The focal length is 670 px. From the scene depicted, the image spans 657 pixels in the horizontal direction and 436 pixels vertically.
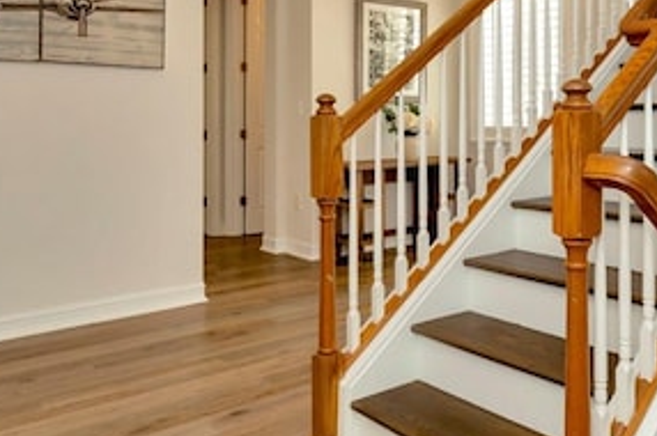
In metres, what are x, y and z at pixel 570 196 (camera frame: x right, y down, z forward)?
(0.50, -0.04, 1.33)

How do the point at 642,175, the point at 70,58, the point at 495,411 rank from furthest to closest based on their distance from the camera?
the point at 70,58 > the point at 495,411 > the point at 642,175

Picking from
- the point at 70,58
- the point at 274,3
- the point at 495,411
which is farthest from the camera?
the point at 274,3

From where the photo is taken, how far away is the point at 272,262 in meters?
5.41

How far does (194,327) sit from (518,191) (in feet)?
6.49

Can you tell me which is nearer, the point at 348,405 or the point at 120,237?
the point at 348,405

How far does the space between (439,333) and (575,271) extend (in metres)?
0.98

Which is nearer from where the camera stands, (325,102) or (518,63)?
(325,102)

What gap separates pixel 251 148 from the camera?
685 centimetres

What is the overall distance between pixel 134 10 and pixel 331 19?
1734mm

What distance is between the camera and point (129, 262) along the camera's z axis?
4157mm

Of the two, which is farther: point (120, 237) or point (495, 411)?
point (120, 237)

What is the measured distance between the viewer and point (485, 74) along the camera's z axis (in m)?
5.08

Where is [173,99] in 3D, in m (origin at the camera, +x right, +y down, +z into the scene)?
(-0.87, -0.71, 4.19)

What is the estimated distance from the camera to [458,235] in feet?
8.51

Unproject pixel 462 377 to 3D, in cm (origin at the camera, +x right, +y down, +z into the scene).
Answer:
(45, 52, 224)

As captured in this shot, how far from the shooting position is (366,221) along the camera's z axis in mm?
5625

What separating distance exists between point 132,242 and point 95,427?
1.55m

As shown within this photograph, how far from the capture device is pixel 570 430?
1447 millimetres

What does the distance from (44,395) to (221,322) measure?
1.00 metres

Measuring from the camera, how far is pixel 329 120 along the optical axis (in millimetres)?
2183

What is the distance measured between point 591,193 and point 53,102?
10.6 ft

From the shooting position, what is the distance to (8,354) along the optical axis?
3.62 meters
